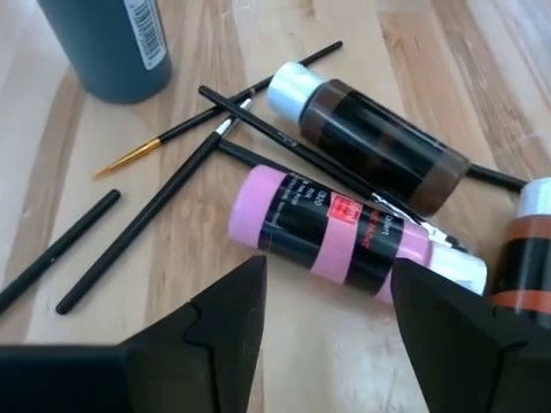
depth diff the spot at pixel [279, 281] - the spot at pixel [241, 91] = -53 millimetres
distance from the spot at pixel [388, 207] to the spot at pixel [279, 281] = 62 millimetres
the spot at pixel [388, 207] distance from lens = 173 millimetres
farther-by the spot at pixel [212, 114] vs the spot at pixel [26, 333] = 55 millimetres
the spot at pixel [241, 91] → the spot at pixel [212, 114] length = 24 millimetres
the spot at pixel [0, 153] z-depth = 187 millimetres
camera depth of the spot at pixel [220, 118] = 204 millimetres
